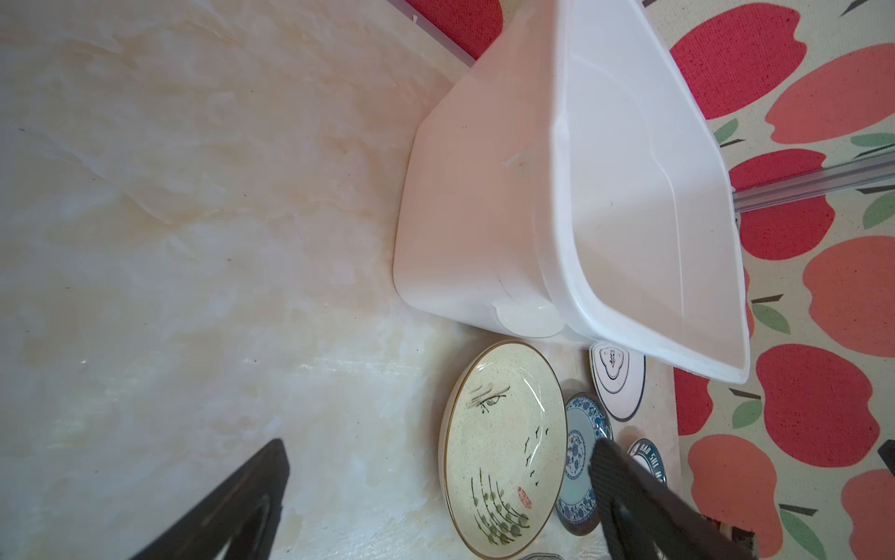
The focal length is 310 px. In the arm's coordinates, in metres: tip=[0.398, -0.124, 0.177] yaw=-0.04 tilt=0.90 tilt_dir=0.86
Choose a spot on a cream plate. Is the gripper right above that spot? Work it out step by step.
Cream plate: pixel (501, 450)
Spot straight below the gripper: (301, 389)
Gap right in the image ≈ 0.199 m
Gap up in the image ≈ -0.072 m
Image right, in the arm's axes = (cos(yaw), sin(yaw)) = (cos(-0.04), sin(-0.04)) = (0.999, -0.040)
Image up, in the arm's axes = (-sin(yaw), cos(yaw)) = (0.040, 0.999)
Move = gap right × image right + gap up × image up = 0.199 × (0.999, -0.040) + (-0.072) × (0.040, 0.999) = (0.196, -0.080) m
Target = tip + move = (0.398, -0.124) + (0.196, -0.080) = (0.594, -0.204) m
Distance to move = √(0.196² + (-0.080)²) = 0.212 m
Lined up (within 0.02 m)? 0.212 ≥ 0.02, so no
